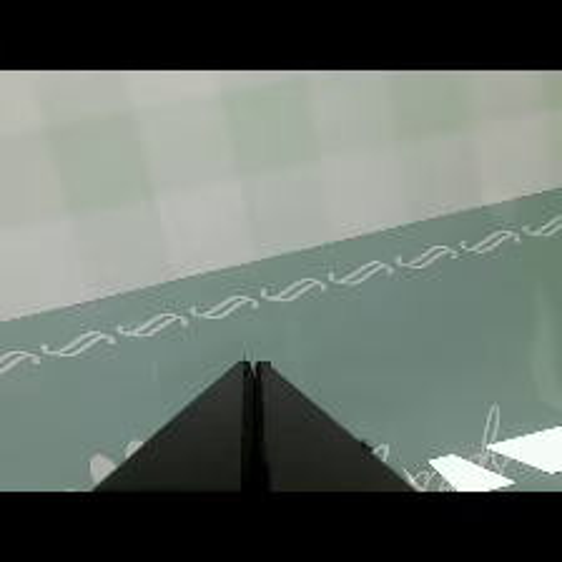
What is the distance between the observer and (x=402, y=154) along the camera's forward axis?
0.293 meters

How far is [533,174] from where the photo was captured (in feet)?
1.005

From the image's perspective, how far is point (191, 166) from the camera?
0.908 ft

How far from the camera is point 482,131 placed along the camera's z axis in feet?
0.980

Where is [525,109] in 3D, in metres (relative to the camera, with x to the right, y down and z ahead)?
(0.132, -0.091, 0.301)

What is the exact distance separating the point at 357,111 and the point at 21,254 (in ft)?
0.554

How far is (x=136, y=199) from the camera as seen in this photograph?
27.5 cm

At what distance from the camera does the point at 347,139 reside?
0.287 m

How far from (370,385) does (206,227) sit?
0.378 ft

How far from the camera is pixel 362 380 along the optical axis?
0.306 meters

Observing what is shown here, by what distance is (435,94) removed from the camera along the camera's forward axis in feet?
0.957

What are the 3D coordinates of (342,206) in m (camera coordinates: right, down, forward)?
(0.039, -0.041, 0.292)

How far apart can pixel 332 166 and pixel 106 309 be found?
12.6cm

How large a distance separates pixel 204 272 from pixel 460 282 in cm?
13.0

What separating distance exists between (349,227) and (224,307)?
0.072 m

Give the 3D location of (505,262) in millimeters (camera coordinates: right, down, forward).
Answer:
(125, -15, 310)

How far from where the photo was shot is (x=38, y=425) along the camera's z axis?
28.2cm

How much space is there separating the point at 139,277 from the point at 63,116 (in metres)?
0.078
